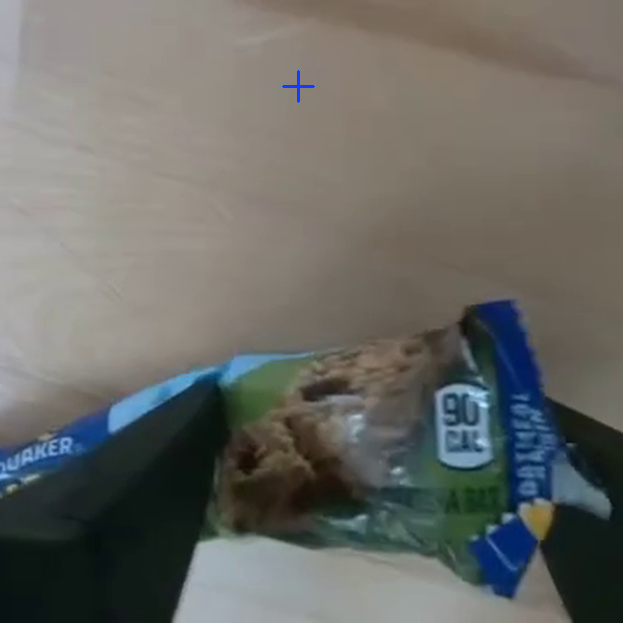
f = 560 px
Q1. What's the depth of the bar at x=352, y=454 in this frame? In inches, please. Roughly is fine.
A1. 3

